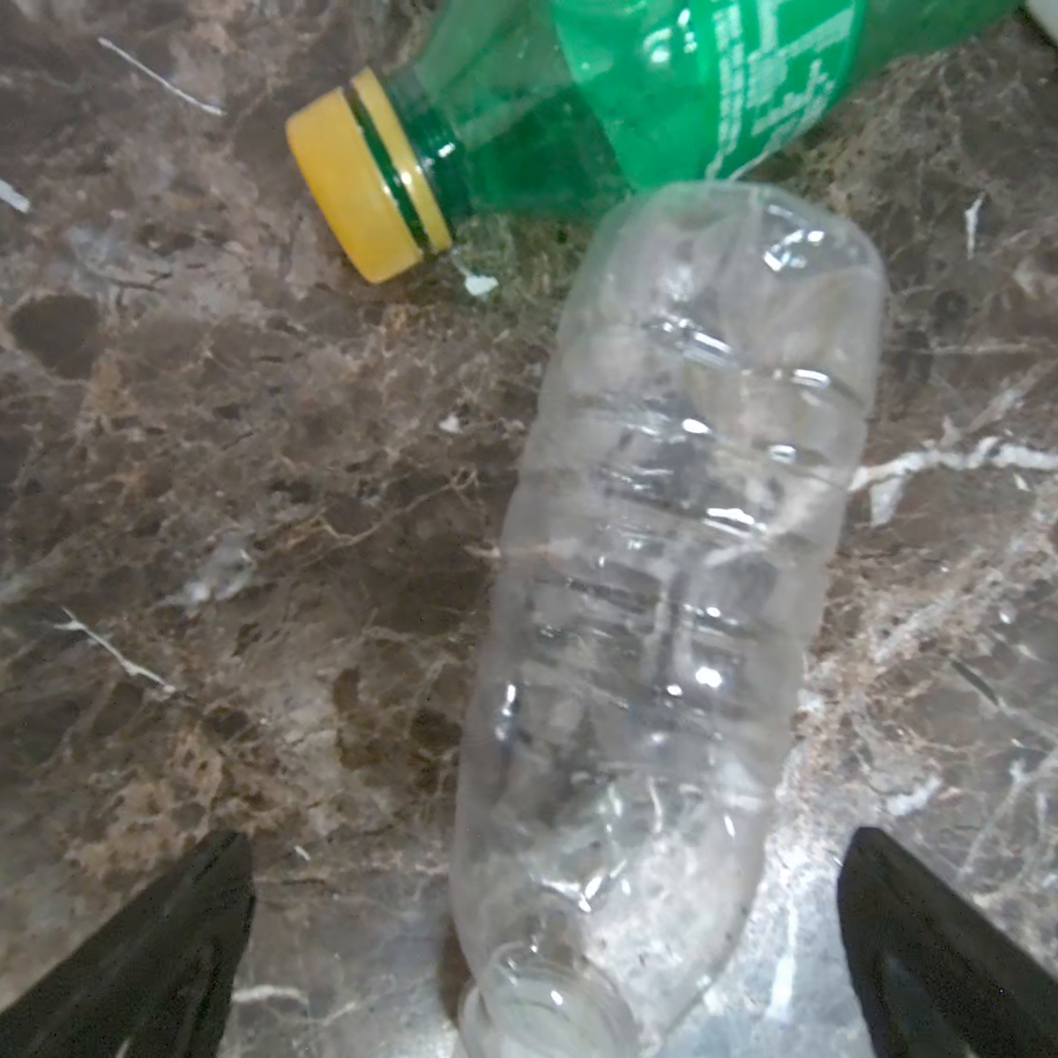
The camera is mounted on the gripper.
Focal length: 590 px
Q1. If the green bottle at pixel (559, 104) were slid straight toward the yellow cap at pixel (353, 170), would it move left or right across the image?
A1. left

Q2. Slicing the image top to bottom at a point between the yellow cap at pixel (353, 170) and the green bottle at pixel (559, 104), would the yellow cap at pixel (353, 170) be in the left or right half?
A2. left

